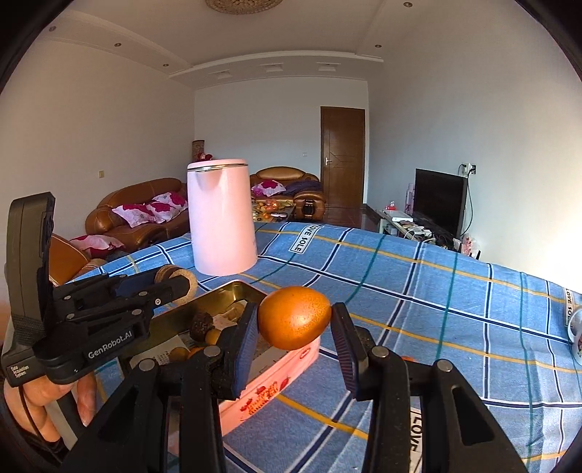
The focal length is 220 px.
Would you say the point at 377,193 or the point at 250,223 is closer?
the point at 250,223

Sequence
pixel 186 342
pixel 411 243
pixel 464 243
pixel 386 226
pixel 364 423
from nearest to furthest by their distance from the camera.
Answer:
pixel 364 423, pixel 186 342, pixel 411 243, pixel 464 243, pixel 386 226

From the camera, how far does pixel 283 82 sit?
3402 mm

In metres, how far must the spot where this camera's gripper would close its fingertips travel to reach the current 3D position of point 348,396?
0.13

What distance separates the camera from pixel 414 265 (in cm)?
35.3

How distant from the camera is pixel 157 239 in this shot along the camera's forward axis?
1.85 metres

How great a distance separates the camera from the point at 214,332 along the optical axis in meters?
0.24

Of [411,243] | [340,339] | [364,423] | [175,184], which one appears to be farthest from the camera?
[175,184]

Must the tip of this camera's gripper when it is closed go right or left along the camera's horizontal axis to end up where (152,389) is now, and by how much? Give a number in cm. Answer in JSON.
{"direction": "left", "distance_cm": 4.4}

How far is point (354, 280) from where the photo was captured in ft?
1.23

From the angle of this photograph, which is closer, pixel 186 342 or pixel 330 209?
pixel 186 342

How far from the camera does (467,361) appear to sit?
7.42 inches

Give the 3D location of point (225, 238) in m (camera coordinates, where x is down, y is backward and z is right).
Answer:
(-0.023, -0.392, -0.124)

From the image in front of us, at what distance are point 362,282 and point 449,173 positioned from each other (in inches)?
70.13

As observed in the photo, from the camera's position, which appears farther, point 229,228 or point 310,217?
point 310,217

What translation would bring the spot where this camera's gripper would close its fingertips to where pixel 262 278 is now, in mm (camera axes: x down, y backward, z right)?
(13, -270, -57)

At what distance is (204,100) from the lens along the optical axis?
353.3 centimetres

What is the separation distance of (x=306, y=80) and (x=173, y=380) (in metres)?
4.69

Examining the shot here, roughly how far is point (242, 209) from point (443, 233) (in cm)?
157.3

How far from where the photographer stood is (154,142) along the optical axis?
2.77 meters

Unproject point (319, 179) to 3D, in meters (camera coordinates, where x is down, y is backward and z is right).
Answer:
(-1.260, -3.808, 0.453)

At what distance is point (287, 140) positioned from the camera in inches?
152.10

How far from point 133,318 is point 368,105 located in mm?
4754

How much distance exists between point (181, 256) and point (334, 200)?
412.3 cm

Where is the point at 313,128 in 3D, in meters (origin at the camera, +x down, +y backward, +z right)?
(-2.315, -3.782, 0.382)

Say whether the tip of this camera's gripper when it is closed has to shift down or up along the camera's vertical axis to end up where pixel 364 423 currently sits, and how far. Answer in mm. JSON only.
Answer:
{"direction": "down", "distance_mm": 118}

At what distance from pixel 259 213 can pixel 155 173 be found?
2276 millimetres
